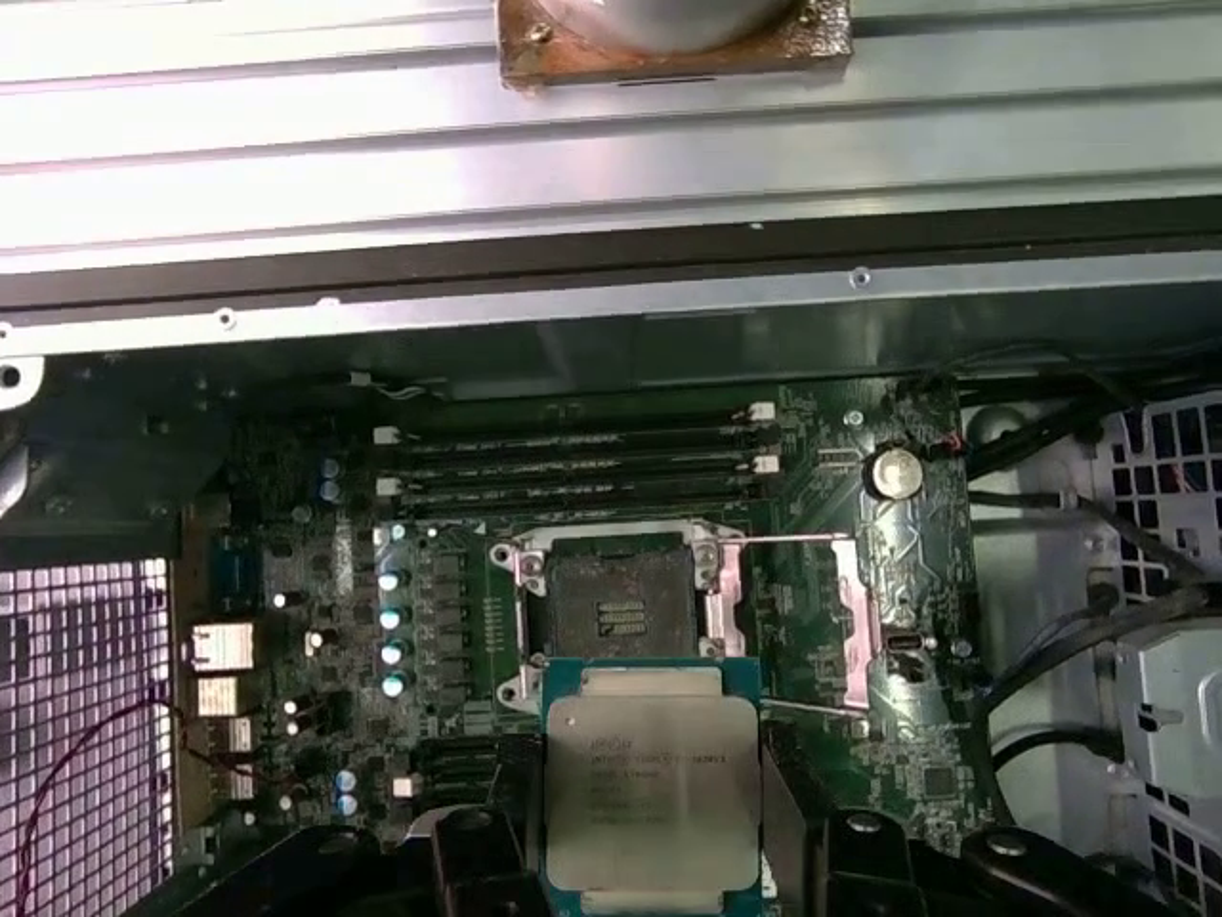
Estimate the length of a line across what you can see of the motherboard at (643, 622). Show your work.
Actual span ~ 29.9 cm
Edges: (193, 634), (974, 614)
Span in pixels = sqrt((974 - 193)**2 + (634 - 614)**2) = 781 px
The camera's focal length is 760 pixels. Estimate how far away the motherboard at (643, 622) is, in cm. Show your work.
Distance = focal length * actual span / span in pixels = 760 * 29.9 / 781 = 29.1 cm
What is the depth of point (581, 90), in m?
0.341
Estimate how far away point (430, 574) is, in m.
0.307
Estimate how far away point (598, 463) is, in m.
0.308
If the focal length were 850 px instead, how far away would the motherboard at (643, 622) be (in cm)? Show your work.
Distance = focal length * actual span / span in pixels = 850 * 29.9 / 781 = 32.5 cm
